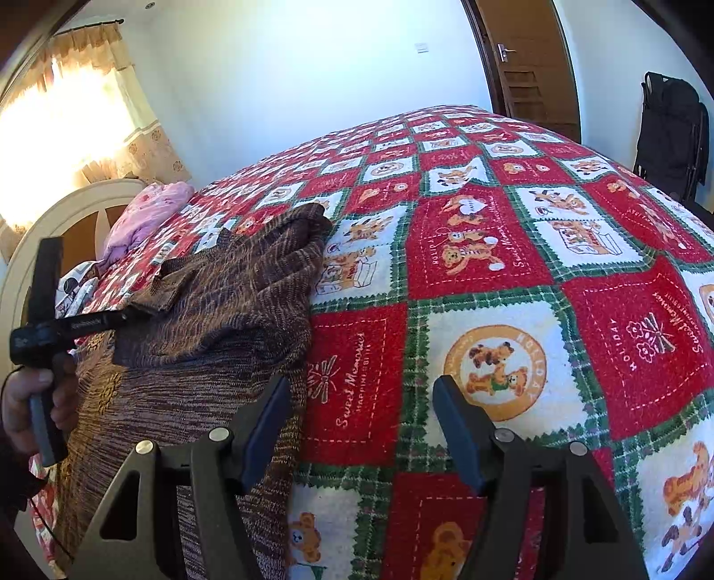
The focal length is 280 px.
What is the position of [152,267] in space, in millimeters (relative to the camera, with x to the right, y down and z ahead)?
(-498, -95, 517)

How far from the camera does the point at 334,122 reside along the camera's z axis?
1807mm

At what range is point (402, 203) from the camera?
26.8 cm

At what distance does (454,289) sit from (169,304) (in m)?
0.269

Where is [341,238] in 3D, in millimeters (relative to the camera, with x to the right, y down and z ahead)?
(-17, -66, 255)

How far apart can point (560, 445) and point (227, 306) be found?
9.31 inches

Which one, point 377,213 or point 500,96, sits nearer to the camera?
point 377,213

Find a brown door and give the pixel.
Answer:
(530, 67)

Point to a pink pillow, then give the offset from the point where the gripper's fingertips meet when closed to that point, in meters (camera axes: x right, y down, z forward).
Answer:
[147, 209], offset (-1.083, -0.535, 0.896)

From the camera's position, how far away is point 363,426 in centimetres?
11.7

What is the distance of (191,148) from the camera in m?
1.759

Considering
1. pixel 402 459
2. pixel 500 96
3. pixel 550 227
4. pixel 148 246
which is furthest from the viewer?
pixel 500 96

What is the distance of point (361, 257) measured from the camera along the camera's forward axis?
21.6 centimetres

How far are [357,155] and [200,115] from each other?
2.356 m

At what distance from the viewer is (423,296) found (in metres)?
0.163

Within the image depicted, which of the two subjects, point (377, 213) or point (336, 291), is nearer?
point (336, 291)

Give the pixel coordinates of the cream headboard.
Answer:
[67, 209]

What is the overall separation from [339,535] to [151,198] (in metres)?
1.655

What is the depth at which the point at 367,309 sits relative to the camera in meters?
0.171

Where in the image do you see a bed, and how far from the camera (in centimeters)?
(491,249), 17.2 centimeters

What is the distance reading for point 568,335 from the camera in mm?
106
